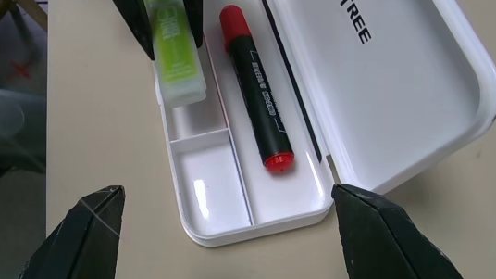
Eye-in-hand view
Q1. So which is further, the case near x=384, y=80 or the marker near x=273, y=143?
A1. The farther one is the marker.

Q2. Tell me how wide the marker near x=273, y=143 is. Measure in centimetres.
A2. Best guess: 1.6 centimetres.

